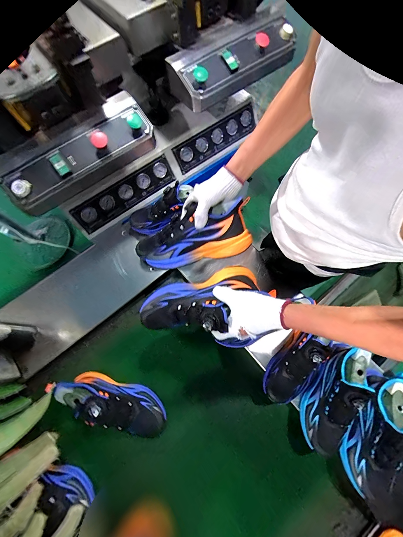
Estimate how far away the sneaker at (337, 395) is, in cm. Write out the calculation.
Edges: (370, 353), (308, 447)
Physical size across the line of sight ≈ 25.3 cm
Apparent size = √((370 - 308)² + (447 - 353)²) = 113 px
Focal length ≈ 220 px
Depth = focal length · physical size / apparent size = 220 · 25.3 / 113 = 49.3 cm
